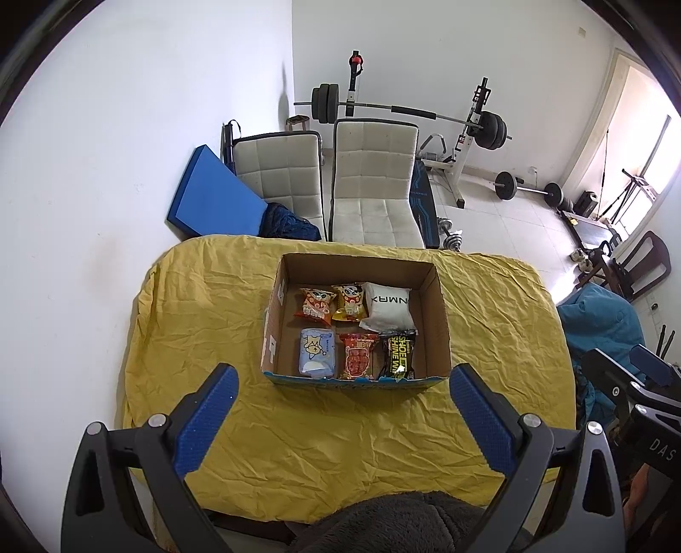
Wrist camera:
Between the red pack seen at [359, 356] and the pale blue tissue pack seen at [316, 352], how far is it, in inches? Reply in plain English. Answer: Taking depth into account, the pale blue tissue pack seen at [316, 352] and the red pack seen at [359, 356] are 3.3 in apart.
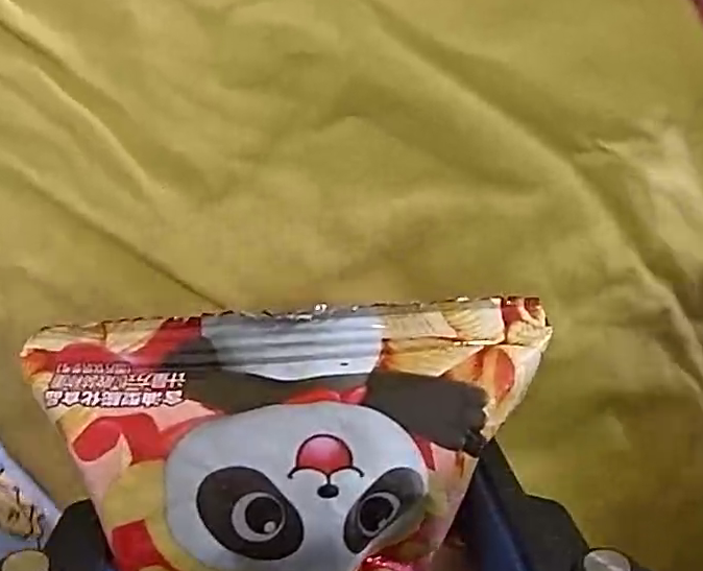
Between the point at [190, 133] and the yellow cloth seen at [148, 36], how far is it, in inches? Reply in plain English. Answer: Taking depth into account, the yellow cloth seen at [148, 36] and the point at [190, 133] are 1.0 in apart.
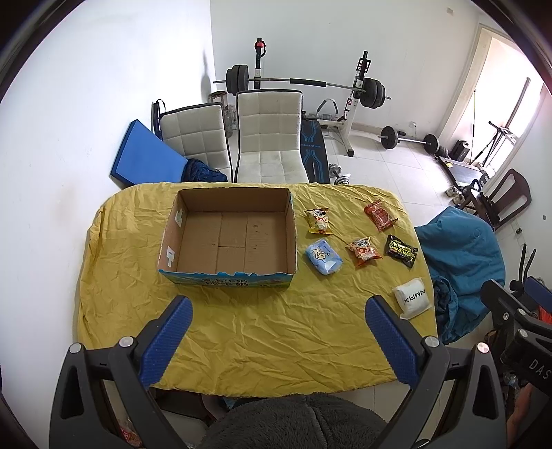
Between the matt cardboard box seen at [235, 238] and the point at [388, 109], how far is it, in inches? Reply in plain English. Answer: Taking depth into account, the point at [388, 109] and the matt cardboard box seen at [235, 238] are 100.0 in apart.
